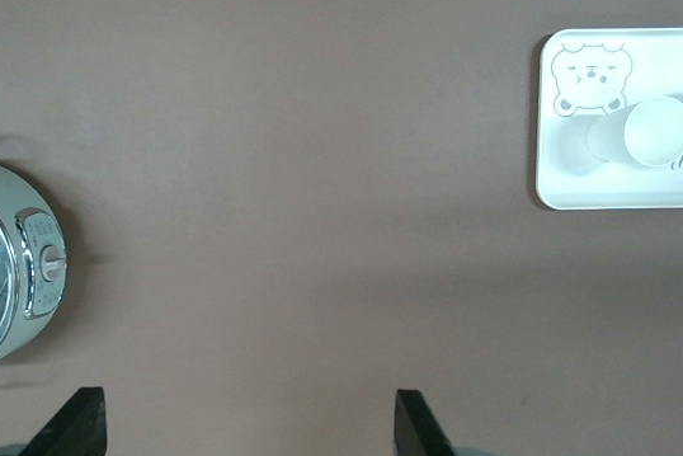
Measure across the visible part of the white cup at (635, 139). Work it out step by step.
True size ≈ 6.5 cm
Endpoints: (635, 106), (635, 163)
Apparent size = 163 - 106 = 57 px
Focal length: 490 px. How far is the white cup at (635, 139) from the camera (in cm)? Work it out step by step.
Distance from the camera = focal length * true size / apparent size = 490 * 6.5 / 57 = 55.9 cm
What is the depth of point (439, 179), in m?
0.624
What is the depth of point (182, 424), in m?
0.652
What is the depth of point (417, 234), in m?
0.630
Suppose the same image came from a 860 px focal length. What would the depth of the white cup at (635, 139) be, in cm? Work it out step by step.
Distance from the camera = focal length * true size / apparent size = 860 * 6.5 / 57 = 98.1 cm
